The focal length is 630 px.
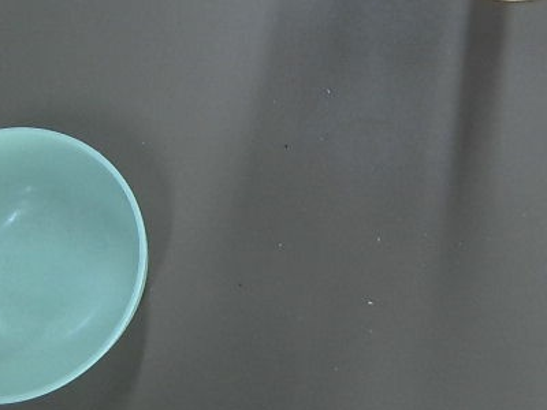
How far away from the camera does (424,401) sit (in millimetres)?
347

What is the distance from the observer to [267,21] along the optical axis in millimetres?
403

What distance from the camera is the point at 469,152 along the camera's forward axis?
1.230 ft

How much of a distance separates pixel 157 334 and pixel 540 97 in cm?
27.0

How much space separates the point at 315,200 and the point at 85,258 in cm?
13.6

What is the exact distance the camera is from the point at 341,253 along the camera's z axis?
0.37 m

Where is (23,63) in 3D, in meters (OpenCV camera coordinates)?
(-0.155, -0.088, 0.408)

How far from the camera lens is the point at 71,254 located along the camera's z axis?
0.37 m

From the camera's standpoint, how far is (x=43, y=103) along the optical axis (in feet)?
1.32

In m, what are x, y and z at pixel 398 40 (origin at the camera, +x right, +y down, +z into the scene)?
(0.079, -0.105, 0.394)

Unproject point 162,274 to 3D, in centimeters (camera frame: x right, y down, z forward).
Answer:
(-6.4, 4.0, 37.4)

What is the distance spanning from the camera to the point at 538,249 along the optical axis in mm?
359

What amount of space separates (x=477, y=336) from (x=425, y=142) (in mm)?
118

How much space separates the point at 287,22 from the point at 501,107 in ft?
0.47

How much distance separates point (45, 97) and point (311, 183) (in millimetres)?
172

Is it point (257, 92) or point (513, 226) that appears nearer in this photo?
point (513, 226)

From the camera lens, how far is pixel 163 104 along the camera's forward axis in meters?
0.40

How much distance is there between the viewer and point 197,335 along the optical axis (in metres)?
0.36

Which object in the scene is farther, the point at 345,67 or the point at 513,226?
the point at 345,67

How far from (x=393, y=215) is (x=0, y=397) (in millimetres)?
224
